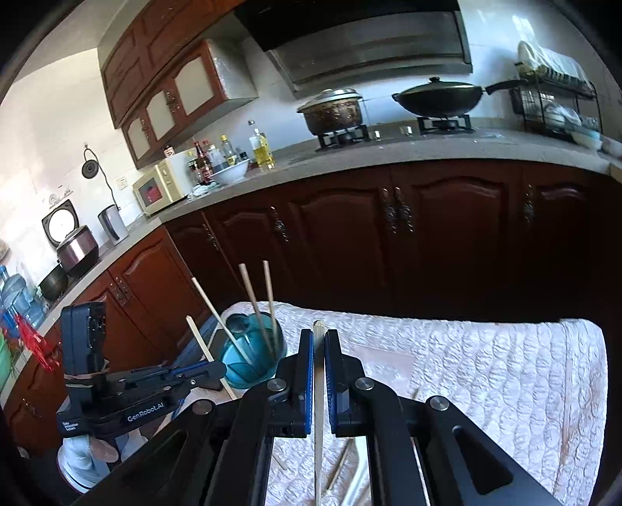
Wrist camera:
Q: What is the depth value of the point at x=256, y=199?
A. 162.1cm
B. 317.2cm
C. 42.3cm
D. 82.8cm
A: D. 82.8cm
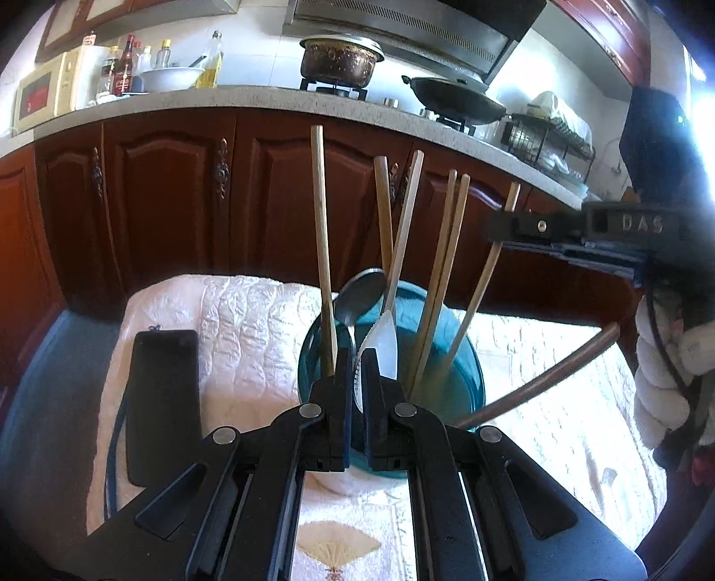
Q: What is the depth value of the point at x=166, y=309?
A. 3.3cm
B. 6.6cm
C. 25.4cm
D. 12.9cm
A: C. 25.4cm
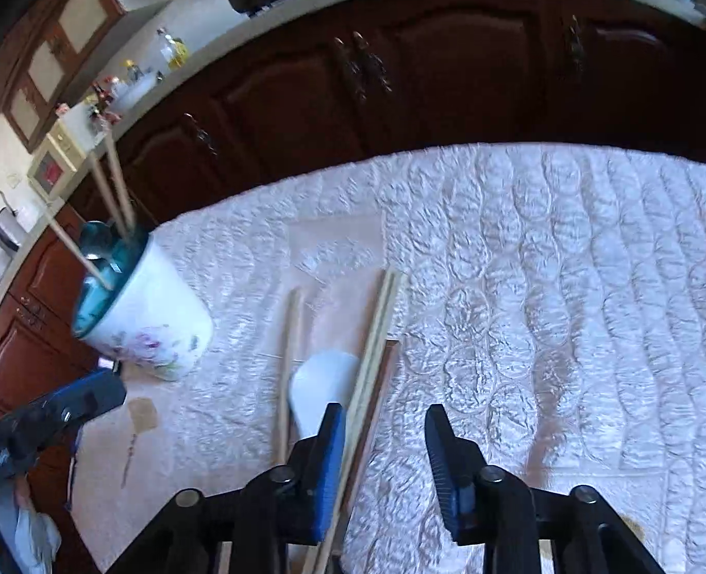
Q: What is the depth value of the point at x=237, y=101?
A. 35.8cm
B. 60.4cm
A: B. 60.4cm
